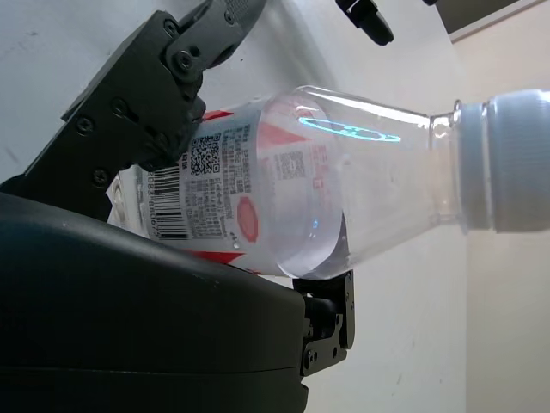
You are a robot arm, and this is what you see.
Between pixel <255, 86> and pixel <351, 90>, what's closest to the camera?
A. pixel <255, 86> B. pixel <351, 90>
A
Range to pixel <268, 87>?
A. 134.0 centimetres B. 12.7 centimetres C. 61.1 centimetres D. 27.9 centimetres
D
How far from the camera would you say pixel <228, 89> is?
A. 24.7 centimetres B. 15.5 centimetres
A
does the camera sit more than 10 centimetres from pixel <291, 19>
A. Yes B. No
A
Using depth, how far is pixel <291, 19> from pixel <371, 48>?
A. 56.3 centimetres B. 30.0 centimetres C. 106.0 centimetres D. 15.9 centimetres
D
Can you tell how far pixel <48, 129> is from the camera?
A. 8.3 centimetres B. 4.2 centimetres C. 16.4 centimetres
C
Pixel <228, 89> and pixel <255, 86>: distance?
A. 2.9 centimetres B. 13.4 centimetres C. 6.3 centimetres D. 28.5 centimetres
A
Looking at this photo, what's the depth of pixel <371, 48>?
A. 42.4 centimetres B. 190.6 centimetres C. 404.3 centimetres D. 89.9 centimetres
A
